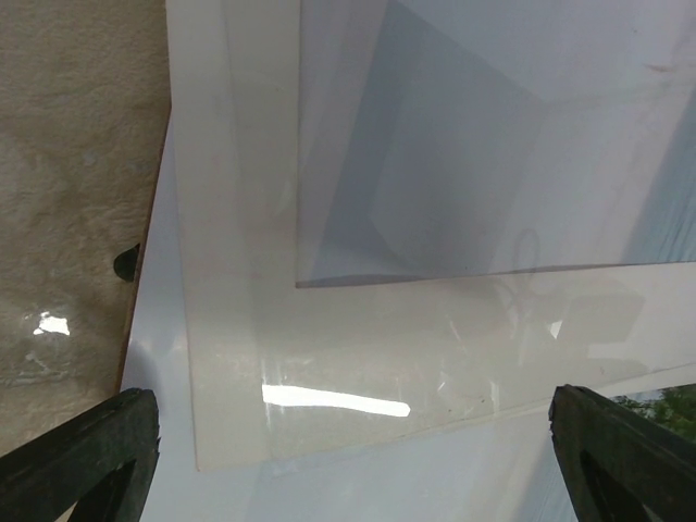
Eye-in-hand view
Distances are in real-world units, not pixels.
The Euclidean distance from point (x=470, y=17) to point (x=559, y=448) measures 10.1 cm.
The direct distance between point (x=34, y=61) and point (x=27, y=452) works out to 7.0 cm.
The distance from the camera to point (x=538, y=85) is 11.1 cm.
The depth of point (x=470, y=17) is 10.1 cm.
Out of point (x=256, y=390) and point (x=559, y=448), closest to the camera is point (x=559, y=448).
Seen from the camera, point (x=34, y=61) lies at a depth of 8.0 cm.
